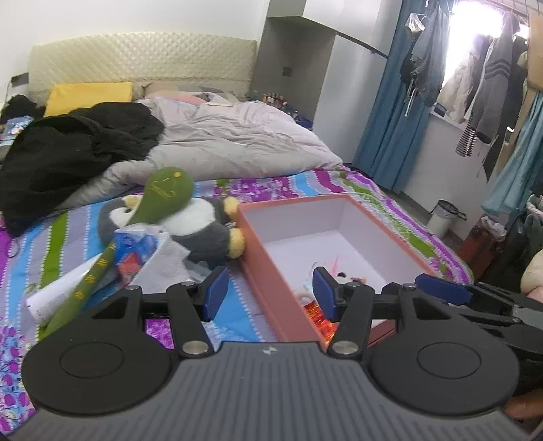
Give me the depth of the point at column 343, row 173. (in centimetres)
about 102.2 cm
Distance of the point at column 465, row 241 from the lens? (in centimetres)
about 141.0 cm
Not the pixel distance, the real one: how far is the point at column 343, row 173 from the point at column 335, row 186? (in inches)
about 5.2 in
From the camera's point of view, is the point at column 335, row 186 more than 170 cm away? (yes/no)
no
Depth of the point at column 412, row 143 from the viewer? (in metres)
about 2.037 m
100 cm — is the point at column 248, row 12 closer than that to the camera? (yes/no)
no
